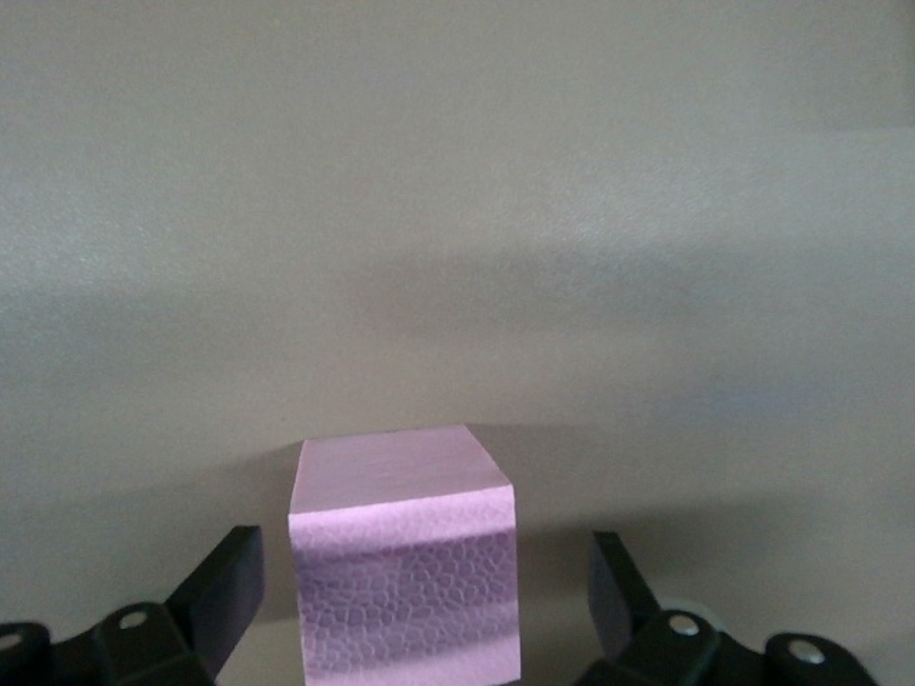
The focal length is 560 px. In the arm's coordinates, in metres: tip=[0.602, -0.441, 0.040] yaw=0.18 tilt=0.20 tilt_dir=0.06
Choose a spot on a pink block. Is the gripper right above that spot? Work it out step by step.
Pink block: at (403, 565)
Going straight down, the gripper lands at: (427, 558)
Error right in the picture: about -0.009 m
Error up in the picture: about 0.012 m
Picture right, in the arm's axes = (cos(yaw), sin(yaw)) = (cos(0.18), sin(0.18)) = (0.984, 0.179)
Picture up, in the arm's axes = (-sin(yaw), cos(yaw)) = (-0.179, 0.984)
Move = error right * picture right + error up * picture up = -0.009 * (0.984, 0.179) + 0.012 * (-0.179, 0.984) = (-0.011, 0.010) m
Goal = tip + move = (0.602, -0.441) + (-0.011, 0.010) = (0.591, -0.431) m
Length of the move = sqrt((-0.011)^2 + 0.010^2) = 0.015 m
Lined up (within 0.02 m)? 0.015 < 0.02, so yes
